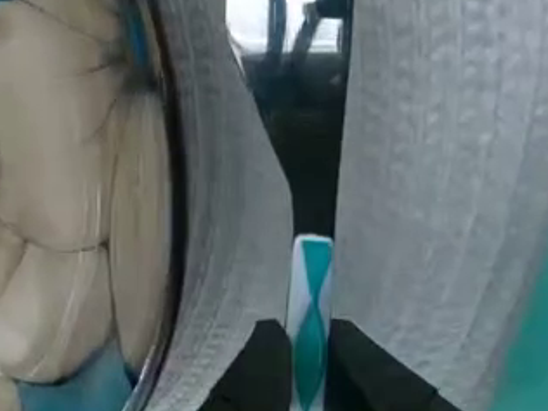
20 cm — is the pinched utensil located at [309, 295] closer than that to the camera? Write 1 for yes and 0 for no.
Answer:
1
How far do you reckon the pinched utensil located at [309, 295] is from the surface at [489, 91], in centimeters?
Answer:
4.4 cm
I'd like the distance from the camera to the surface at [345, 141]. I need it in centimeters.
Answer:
9.9 cm
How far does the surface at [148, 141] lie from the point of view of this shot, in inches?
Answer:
3.9 in
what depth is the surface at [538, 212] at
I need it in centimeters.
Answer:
9.4 cm
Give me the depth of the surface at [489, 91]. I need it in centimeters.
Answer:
9.1 cm
